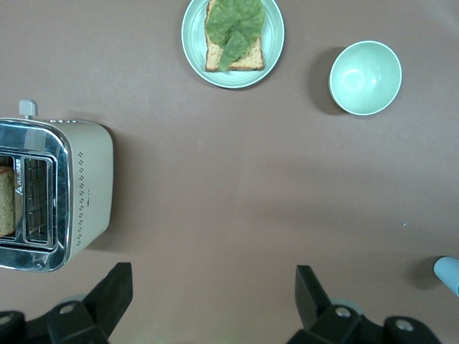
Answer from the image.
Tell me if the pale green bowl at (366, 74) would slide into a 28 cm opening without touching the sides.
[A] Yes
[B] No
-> [A] Yes
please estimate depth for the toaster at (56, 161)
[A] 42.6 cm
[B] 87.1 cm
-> [A] 42.6 cm
